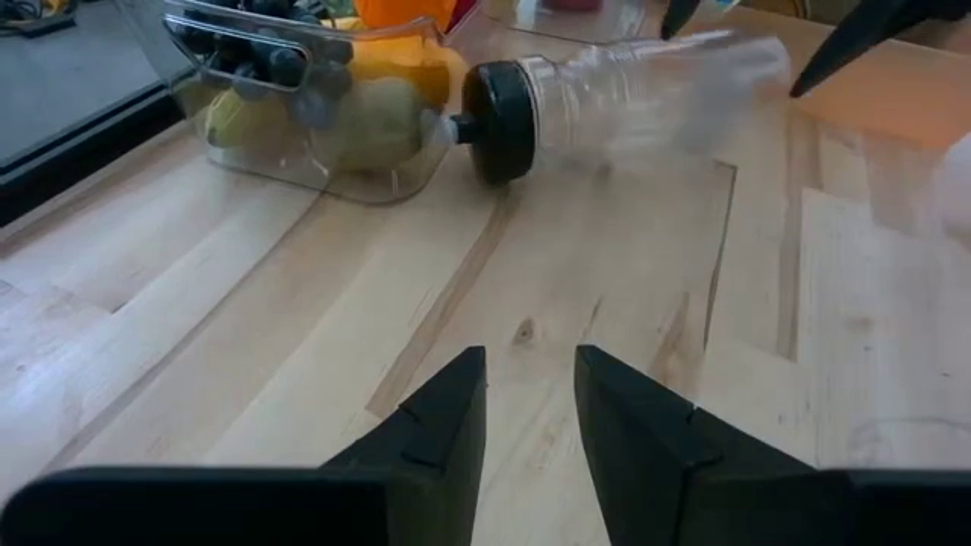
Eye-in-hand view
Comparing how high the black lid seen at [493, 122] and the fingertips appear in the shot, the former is higher.
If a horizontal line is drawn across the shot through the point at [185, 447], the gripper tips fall above it.
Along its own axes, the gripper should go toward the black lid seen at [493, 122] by 0.01 metres to the left and 0.04 metres up.
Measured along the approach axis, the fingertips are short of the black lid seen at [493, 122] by 0.18 metres.
